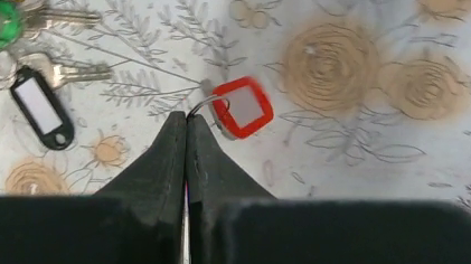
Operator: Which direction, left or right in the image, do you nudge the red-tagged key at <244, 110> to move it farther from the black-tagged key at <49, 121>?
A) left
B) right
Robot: B)
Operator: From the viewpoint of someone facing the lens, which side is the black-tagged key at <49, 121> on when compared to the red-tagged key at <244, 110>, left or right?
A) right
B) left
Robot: A)
